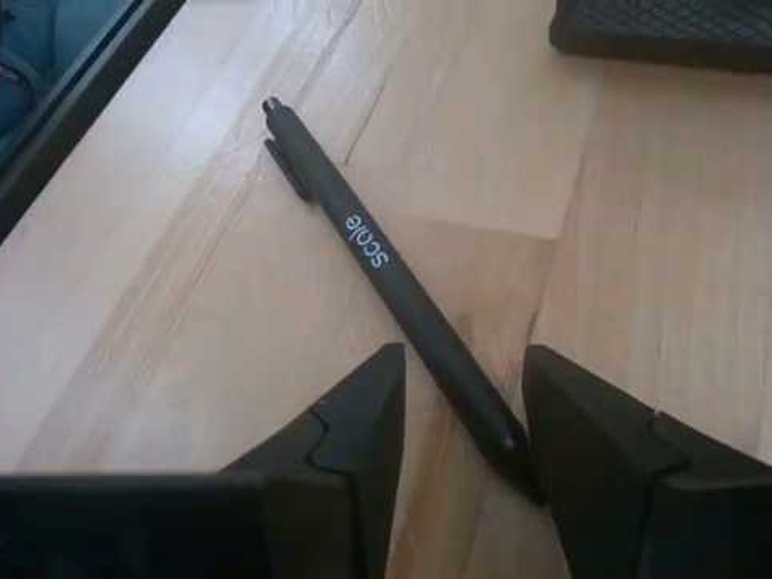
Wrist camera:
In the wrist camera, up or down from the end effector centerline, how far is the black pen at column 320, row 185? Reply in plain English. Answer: The vertical component of the black pen at column 320, row 185's offset from the gripper axis, in the wrist image, is 3.3 centimeters up.
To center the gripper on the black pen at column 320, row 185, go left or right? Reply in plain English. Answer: To grasp the black pen at column 320, row 185, the jaws have to slide left.
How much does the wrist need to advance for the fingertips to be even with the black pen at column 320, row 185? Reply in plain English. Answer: Looking down the gripper's axis, the fingertips are behind the black pen at column 320, row 185 by 3.7 centimeters.
